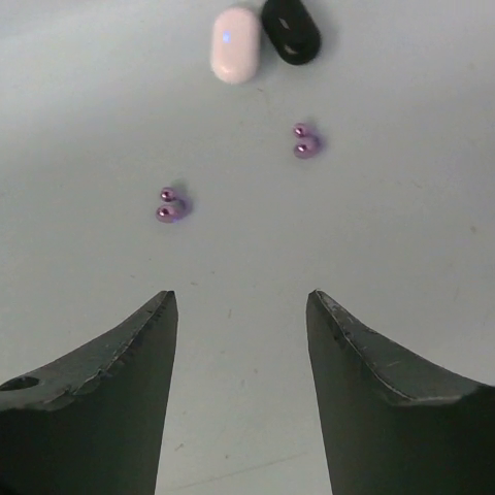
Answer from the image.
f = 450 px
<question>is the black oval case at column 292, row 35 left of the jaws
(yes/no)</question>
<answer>no</answer>
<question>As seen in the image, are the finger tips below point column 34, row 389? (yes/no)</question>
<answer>no</answer>
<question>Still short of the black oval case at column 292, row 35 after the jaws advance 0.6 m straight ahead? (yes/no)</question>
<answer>no</answer>
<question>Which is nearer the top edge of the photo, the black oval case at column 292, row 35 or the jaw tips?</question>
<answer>the black oval case at column 292, row 35</answer>
